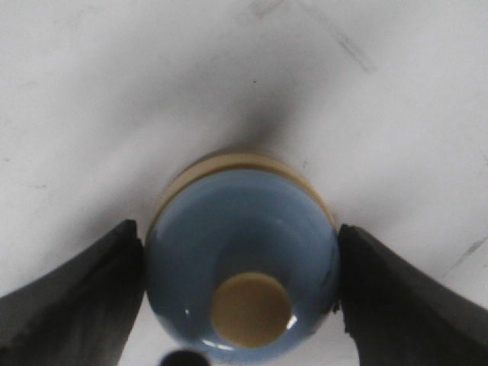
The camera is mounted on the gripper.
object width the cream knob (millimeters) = 20
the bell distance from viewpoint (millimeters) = 98
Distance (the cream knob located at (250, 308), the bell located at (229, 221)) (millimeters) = 22
